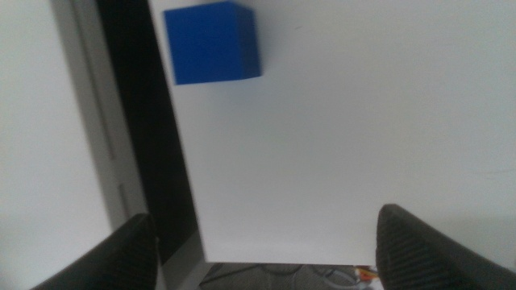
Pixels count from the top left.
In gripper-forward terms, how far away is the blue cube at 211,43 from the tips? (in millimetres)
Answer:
Roughly 141 millimetres.
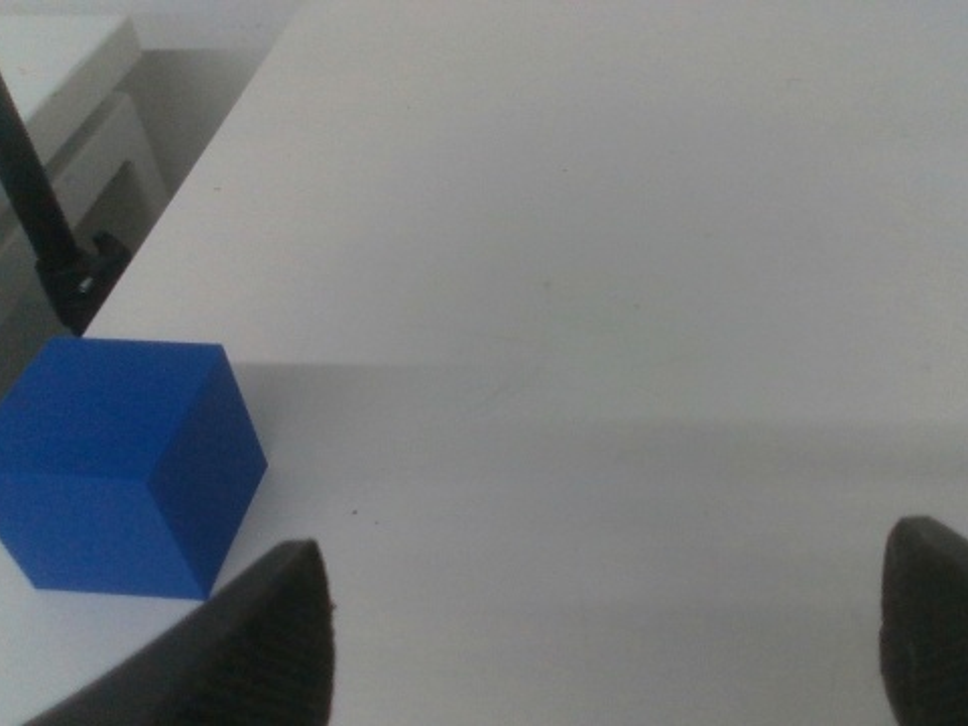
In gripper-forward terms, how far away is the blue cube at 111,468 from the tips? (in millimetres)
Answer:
Roughly 90 millimetres.
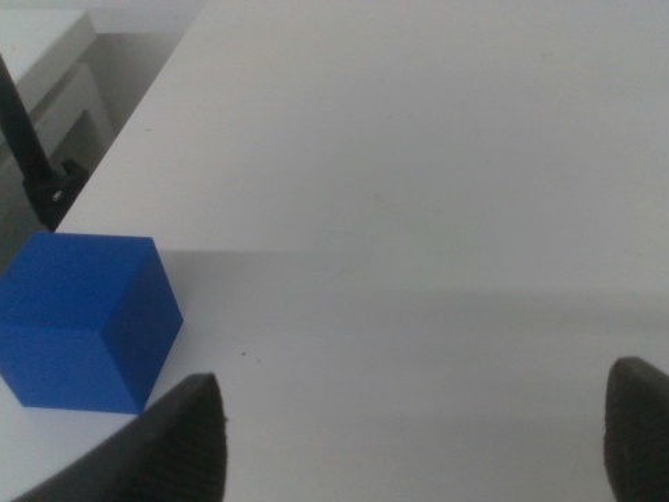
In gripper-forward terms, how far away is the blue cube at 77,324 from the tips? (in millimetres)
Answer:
Roughly 89 millimetres.
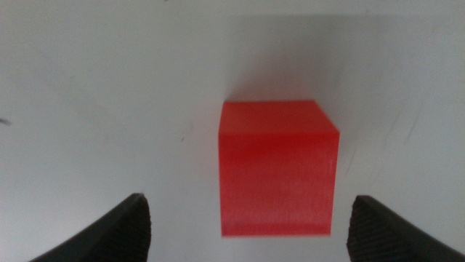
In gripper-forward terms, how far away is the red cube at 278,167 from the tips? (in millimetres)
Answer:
Roughly 16 millimetres.
